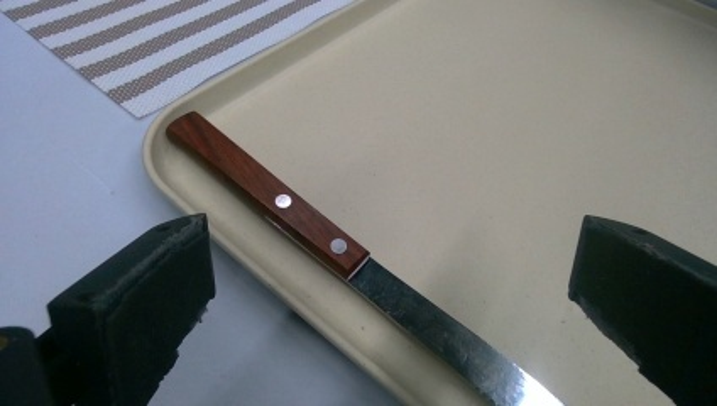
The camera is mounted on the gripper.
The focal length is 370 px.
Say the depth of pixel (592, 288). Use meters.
about 0.08 meters
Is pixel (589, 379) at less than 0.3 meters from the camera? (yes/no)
yes
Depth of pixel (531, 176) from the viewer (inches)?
about 7 inches
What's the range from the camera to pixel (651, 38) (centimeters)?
about 27 centimeters
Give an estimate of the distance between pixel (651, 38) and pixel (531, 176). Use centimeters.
about 20 centimeters
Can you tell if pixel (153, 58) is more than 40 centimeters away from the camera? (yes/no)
no
